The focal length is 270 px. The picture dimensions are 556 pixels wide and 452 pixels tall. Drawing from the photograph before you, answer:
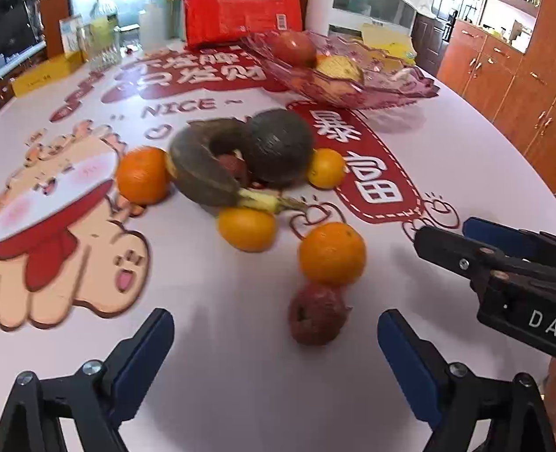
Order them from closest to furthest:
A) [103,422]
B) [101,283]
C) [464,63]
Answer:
[103,422] → [101,283] → [464,63]

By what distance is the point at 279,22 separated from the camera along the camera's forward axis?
19.72 inches

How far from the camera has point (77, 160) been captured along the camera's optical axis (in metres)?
0.221

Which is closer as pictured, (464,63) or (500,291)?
(500,291)

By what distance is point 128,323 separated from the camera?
135 mm

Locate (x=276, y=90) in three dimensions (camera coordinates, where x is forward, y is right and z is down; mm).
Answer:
(346, -1, -189)

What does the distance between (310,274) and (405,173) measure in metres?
0.180

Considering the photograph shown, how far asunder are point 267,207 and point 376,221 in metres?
0.102

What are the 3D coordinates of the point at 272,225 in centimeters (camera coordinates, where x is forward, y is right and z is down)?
(16.4, -0.3, 0.0)

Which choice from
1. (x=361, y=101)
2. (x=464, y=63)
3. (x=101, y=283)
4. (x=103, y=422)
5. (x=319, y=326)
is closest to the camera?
(x=103, y=422)

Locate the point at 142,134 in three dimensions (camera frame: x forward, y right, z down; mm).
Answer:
(252, -143, -99)

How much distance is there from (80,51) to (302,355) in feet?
2.562

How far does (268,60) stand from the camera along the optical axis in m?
0.242

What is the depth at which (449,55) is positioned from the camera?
1.546m

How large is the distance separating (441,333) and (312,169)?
155mm

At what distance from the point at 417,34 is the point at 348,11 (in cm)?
292.7

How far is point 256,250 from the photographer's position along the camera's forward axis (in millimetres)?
169

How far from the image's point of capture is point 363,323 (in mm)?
153

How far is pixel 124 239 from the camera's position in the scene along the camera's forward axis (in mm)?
171

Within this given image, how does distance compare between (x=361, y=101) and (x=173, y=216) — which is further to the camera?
(x=361, y=101)

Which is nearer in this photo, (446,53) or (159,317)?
(159,317)

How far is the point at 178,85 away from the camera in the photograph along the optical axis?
1.120ft

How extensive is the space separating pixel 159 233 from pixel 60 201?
11.6 centimetres
